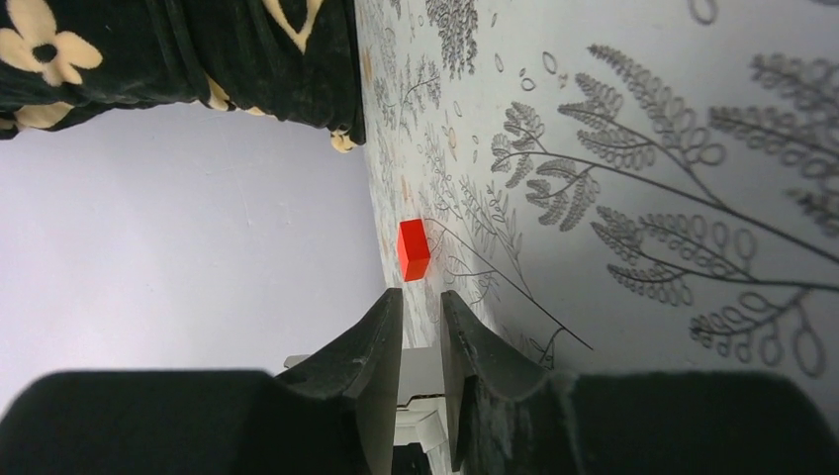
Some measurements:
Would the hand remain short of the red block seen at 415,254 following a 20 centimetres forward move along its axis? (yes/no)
no
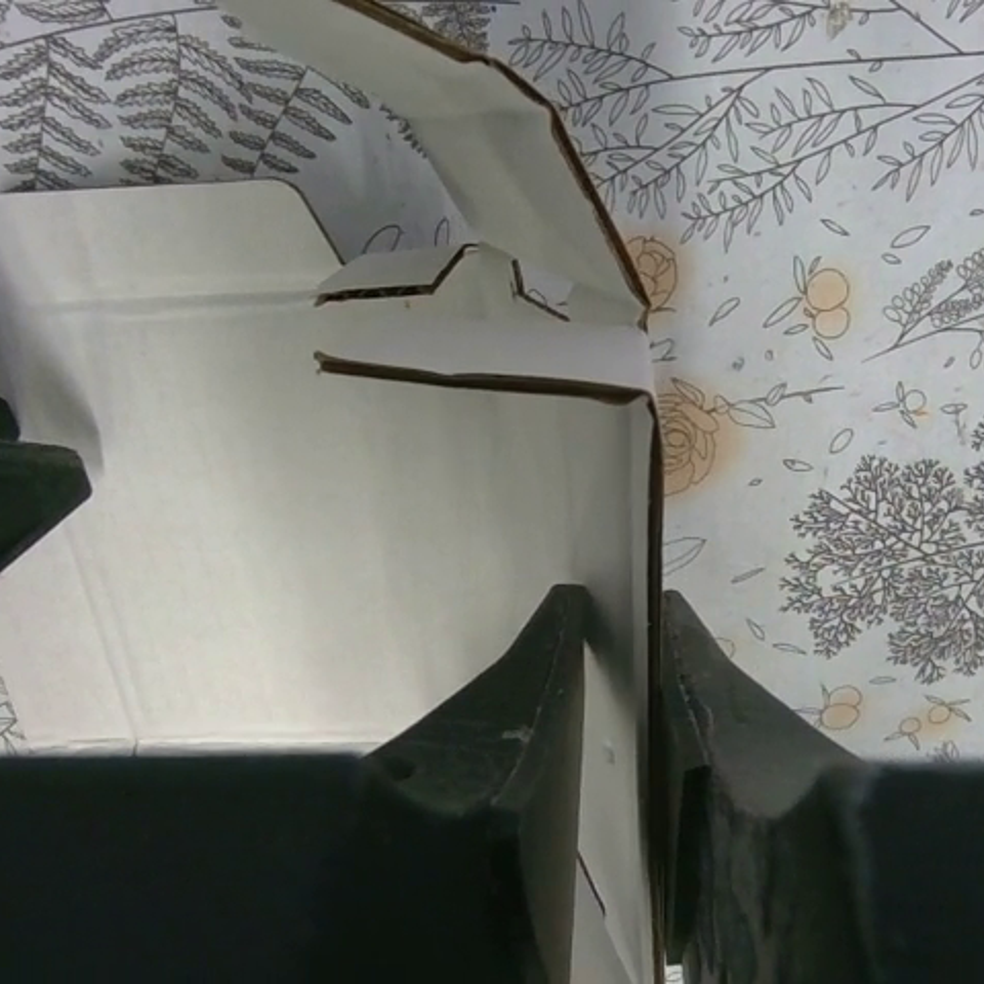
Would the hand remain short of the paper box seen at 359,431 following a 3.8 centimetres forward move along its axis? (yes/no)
yes
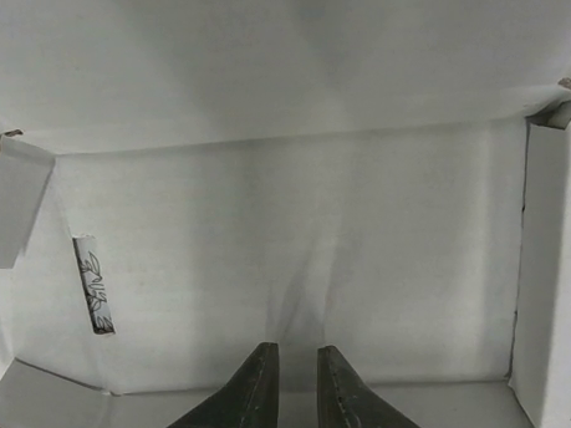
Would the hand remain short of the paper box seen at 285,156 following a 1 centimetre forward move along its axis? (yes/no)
yes
